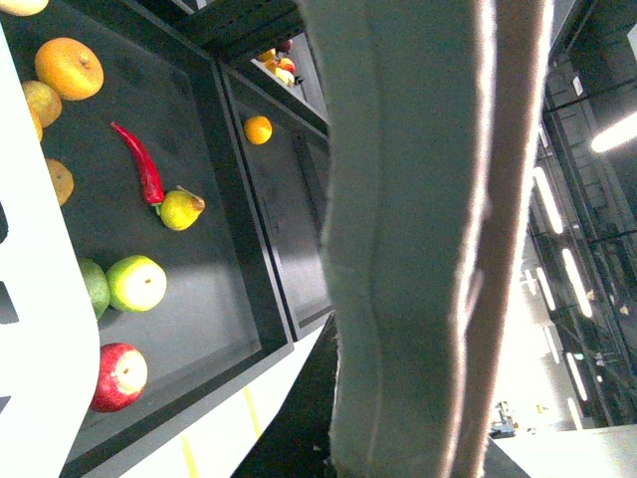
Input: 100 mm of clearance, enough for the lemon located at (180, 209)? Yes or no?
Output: Yes.
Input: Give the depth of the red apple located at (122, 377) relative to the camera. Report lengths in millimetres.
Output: I'd estimate 465 mm.
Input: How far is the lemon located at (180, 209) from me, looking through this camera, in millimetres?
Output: About 680 mm.
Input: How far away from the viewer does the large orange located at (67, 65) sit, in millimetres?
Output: 536 mm or so.
